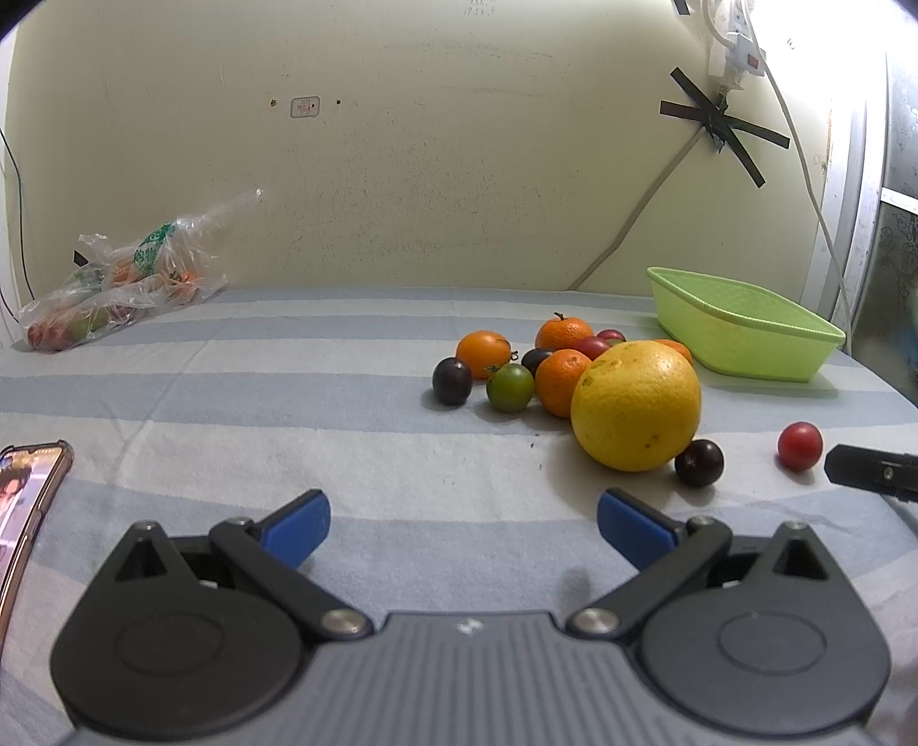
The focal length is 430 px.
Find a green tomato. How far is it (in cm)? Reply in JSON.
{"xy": [511, 387], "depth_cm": 24.0}
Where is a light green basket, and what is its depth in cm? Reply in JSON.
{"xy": [738, 327], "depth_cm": 27.5}
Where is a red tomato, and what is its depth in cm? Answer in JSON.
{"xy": [801, 441], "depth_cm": 19.6}
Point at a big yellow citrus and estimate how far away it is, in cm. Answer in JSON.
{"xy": [636, 405], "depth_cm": 17.6}
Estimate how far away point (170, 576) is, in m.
0.061
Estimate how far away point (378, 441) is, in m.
0.217
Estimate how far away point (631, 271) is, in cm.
51.8
